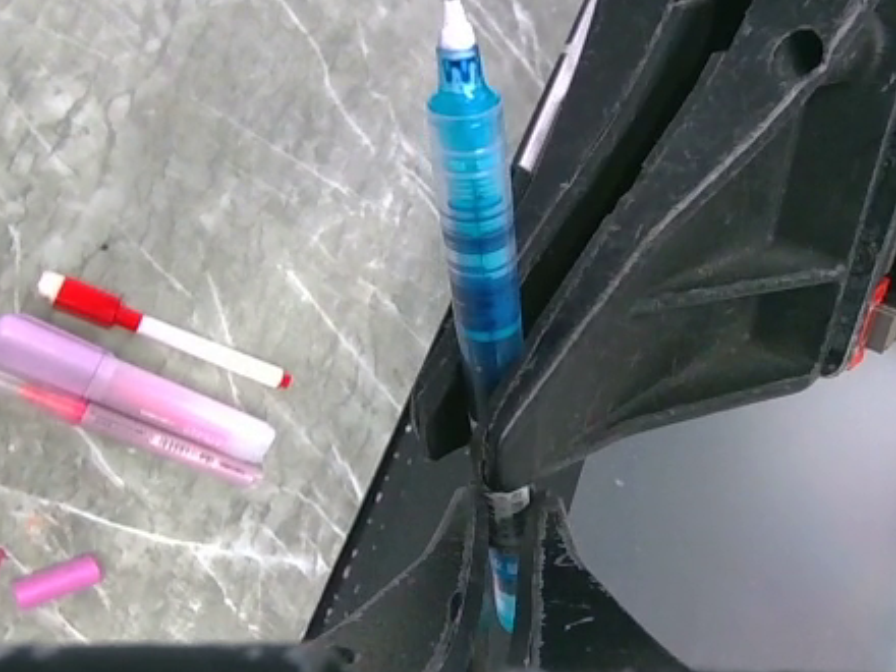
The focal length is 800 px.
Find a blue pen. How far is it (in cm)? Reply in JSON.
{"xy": [465, 110], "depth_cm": 9.2}
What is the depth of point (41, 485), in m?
0.328
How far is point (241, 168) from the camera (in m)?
0.404
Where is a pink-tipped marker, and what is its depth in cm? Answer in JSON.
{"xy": [68, 294], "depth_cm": 33.6}
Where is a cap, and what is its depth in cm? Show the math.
Location: (35, 351)
Endpoints: (34, 381), (54, 328)
Size in the image = √((54 - 34)² + (381 - 328)²) = 57 px
Physical size ≈ 2.4 cm
Depth = focal length × physical size / size in the image = 800 × 2.4 / 57 = 33.7 cm
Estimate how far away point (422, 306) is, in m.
0.452
